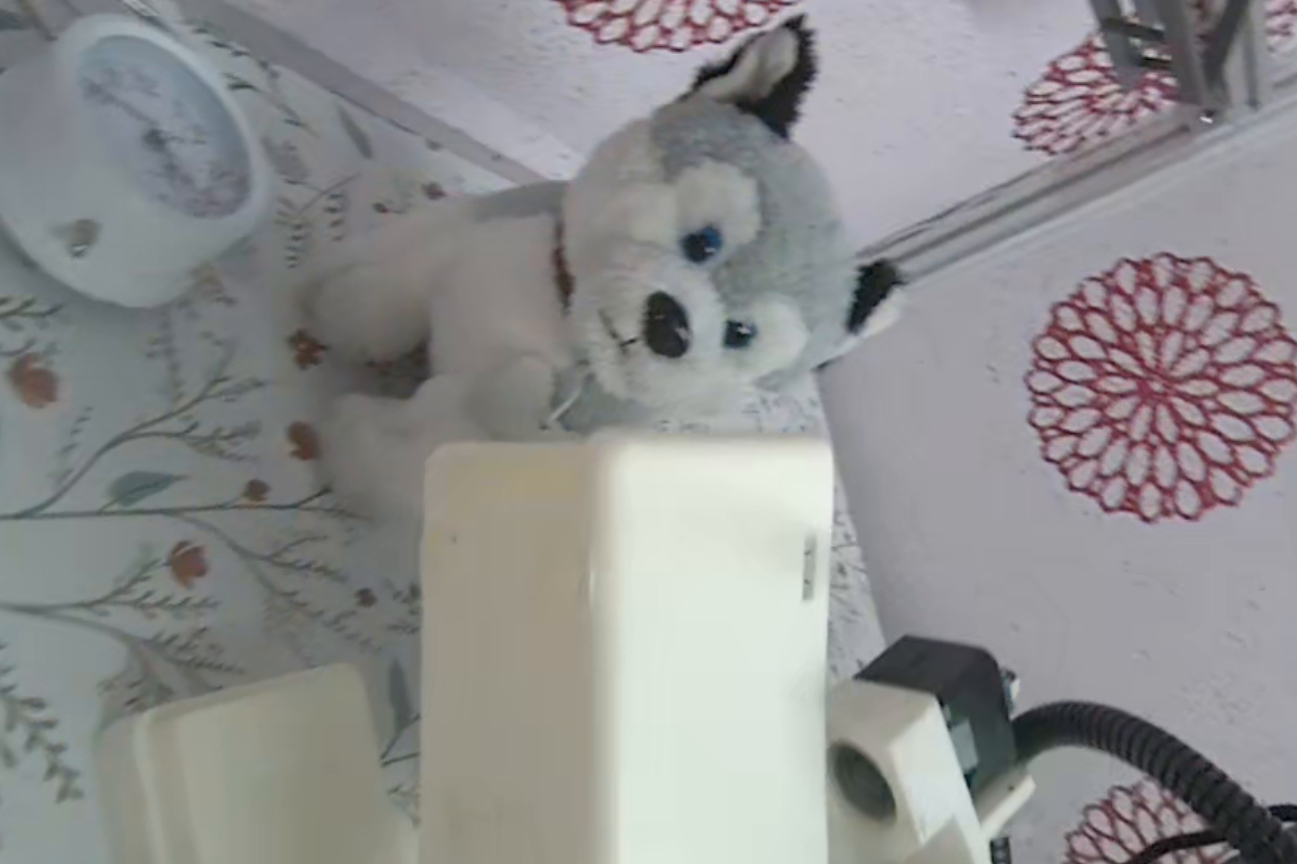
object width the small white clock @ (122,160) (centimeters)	9.5
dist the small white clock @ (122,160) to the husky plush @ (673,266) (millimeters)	185
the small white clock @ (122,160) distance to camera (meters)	0.349
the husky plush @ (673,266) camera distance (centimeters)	38.2
